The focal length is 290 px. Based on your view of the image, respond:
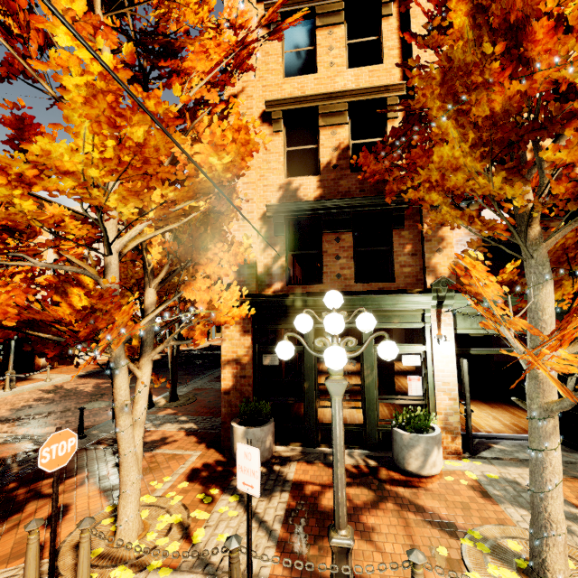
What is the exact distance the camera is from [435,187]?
4.14m

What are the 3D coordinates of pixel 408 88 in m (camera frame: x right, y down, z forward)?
(3.20, -5.36, 7.74)

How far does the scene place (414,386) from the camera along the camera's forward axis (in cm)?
720

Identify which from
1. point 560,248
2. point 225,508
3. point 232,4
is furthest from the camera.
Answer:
point 232,4

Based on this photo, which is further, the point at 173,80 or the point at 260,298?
the point at 260,298

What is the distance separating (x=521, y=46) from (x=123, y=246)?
5.20 meters

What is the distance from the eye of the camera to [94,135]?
7.90 feet

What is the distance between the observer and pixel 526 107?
3.59 meters

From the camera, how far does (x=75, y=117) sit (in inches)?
87.7

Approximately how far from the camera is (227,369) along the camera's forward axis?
7672 millimetres

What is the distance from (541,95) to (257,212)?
615 cm

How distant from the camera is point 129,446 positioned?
4418 millimetres

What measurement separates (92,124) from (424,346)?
24.2ft

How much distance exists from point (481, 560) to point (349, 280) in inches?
214

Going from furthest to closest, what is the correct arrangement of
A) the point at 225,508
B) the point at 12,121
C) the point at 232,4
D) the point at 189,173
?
the point at 232,4 → the point at 225,508 → the point at 12,121 → the point at 189,173

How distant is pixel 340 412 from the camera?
3.47 metres

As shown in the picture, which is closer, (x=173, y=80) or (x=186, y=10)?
(x=173, y=80)

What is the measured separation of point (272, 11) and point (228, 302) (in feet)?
14.3

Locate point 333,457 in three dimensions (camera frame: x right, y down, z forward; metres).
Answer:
(0.53, 2.01, 3.44)

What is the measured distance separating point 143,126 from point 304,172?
6122mm

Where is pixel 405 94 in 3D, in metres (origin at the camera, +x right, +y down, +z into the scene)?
(3.06, -5.09, 7.55)

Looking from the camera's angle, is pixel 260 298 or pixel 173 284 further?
pixel 260 298

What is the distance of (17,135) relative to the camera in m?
3.90
